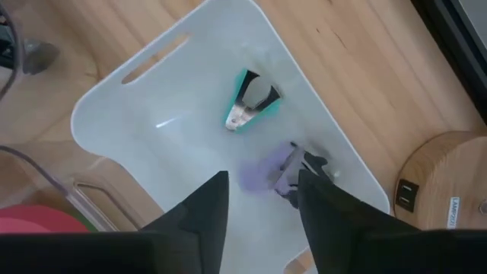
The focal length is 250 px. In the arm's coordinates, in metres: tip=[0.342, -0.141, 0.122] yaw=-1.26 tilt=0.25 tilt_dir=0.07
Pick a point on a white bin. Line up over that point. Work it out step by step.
White bin: at (138, 144)
Spot straight below the gripper: (244, 142)
Offset right in the image ≈ -0.092 m
Offset up in the image ≈ 0.001 m
Image right, in the arm's axes = (cos(yaw), sin(yaw)) = (cos(-1.26), sin(-1.26)) = (0.306, -0.952)
Image up, in the arm's axes = (-sin(yaw), cos(yaw)) = (0.952, 0.306)
Move = offset right * image right + offset up * image up = -0.092 * (0.306, -0.952) + 0.001 * (0.952, 0.306) = (-0.027, 0.088) m
New position = tip + move = (0.342, -0.141) + (-0.027, 0.088) = (0.315, -0.053) m
Length of the move = sqrt((-0.027)^2 + 0.088^2) = 0.092 m
Already lined up (within 0.02 m)? 0.092 >= 0.02, so no
